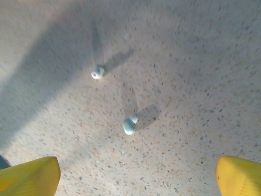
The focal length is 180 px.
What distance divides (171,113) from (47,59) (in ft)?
0.829

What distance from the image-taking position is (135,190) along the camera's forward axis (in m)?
0.231

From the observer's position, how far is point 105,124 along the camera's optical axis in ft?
0.884

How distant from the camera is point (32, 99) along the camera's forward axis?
1.110 feet

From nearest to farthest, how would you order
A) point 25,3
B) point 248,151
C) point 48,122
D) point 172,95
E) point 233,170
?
1. point 233,170
2. point 248,151
3. point 172,95
4. point 48,122
5. point 25,3

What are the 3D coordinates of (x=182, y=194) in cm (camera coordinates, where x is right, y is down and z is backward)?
(6.0, 11.1, -21.0)

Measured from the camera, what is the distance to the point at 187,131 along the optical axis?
22.4 centimetres

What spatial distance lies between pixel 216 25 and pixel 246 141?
0.151 metres

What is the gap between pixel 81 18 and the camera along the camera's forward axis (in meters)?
0.337

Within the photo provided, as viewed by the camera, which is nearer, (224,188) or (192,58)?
(224,188)

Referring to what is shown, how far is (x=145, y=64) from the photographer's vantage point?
0.266 m

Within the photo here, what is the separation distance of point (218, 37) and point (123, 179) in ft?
0.731

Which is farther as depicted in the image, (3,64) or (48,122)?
(3,64)

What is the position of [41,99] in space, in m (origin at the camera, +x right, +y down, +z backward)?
(-0.158, 0.003, -0.329)

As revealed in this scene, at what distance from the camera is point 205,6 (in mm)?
251

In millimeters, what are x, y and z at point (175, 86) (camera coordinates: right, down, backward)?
(60, -16, -242)

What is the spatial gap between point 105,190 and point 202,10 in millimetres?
279

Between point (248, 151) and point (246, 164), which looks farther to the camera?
point (248, 151)

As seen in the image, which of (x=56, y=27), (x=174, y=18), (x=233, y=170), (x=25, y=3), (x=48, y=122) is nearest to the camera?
(x=233, y=170)

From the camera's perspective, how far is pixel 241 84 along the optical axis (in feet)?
0.695

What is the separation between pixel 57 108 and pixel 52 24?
176 mm

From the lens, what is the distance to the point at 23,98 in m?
0.348

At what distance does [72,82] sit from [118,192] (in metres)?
0.184
